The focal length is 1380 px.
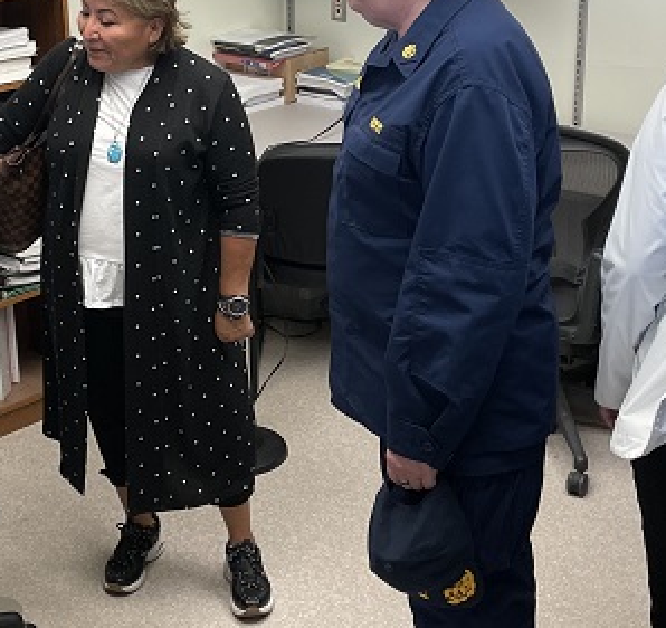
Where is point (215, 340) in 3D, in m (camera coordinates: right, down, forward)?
(-0.24, 0.06, 2.83)

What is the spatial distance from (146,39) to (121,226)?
0.37 metres

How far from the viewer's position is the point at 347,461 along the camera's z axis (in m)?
3.72

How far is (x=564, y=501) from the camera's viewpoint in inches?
139

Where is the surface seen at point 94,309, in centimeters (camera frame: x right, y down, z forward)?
(-48, -1, 278)

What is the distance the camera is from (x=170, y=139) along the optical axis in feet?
8.67

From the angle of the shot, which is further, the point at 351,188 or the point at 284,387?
the point at 284,387

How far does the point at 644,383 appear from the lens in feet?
5.98

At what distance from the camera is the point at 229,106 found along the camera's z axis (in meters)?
2.71

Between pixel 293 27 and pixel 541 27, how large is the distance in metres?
0.99

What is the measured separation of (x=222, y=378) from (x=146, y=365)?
0.17 m

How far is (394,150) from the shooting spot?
6.39ft

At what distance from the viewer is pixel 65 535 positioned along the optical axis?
3.33m

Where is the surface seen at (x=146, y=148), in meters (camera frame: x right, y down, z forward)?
(-0.36, -0.32, 2.64)

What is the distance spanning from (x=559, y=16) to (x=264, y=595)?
6.80ft

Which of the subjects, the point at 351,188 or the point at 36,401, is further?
the point at 36,401

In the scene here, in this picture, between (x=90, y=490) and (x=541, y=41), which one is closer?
(x=90, y=490)

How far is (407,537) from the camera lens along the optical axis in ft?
6.72

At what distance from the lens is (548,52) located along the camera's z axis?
4222mm

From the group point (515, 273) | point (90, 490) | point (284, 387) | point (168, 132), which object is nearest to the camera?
point (515, 273)

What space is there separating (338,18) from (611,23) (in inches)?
39.8

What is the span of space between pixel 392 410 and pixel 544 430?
0.25 m

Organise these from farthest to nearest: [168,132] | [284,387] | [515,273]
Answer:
[284,387]
[168,132]
[515,273]
